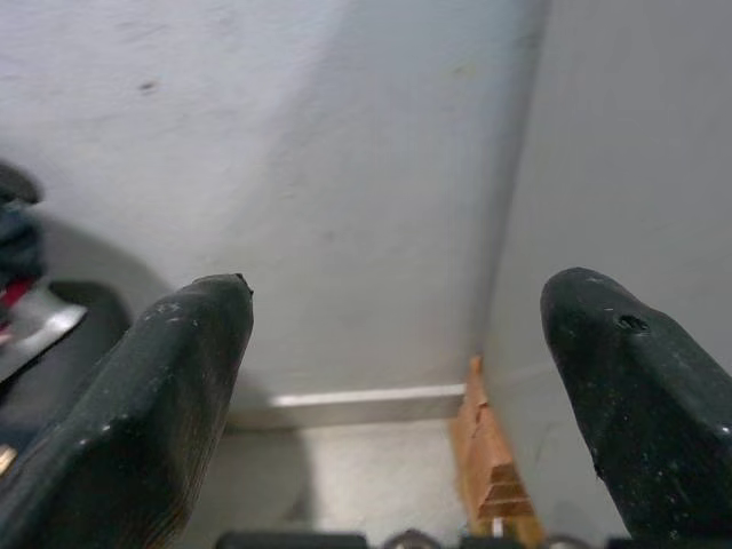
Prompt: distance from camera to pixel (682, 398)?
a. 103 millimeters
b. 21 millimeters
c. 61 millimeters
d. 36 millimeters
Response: c

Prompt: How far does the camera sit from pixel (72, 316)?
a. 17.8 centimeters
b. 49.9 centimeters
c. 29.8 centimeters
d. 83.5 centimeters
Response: b

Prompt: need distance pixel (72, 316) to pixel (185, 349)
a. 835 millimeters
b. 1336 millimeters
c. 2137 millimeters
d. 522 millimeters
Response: d

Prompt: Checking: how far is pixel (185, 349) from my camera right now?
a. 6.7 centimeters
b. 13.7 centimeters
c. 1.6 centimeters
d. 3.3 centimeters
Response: a

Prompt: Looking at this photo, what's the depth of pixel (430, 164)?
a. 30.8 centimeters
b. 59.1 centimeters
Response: b

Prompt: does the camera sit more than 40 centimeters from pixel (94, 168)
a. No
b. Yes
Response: b

